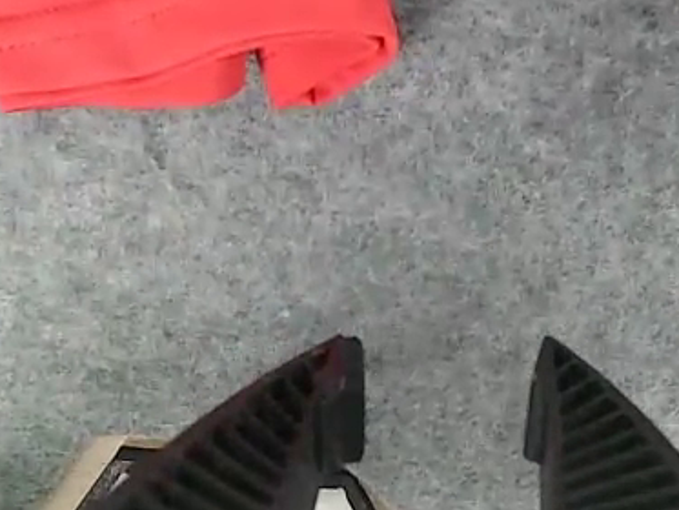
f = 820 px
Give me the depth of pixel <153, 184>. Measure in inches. About 8.8 in.
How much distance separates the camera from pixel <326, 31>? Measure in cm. I'd say 16.5 cm.
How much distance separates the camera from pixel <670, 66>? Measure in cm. 20.5 cm.
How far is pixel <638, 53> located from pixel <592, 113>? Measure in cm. About 1.9 cm, straight-line.
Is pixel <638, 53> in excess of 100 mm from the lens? Yes
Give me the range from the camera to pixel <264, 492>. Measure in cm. Estimated at 9.9 cm.
